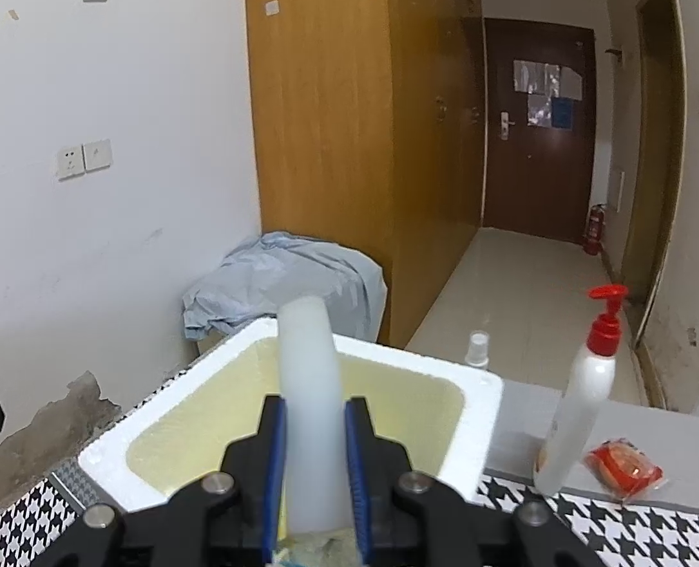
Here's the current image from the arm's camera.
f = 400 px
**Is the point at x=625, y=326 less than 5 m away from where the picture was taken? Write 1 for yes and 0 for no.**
1

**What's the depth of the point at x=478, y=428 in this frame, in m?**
0.18 m

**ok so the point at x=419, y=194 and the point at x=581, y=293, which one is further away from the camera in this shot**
The point at x=581, y=293

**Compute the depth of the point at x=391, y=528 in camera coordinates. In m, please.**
0.06 m

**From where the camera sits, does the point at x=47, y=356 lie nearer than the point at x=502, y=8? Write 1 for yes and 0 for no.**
1

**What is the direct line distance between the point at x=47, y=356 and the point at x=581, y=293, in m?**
2.89 m

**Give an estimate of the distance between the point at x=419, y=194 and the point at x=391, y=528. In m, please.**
1.69 m

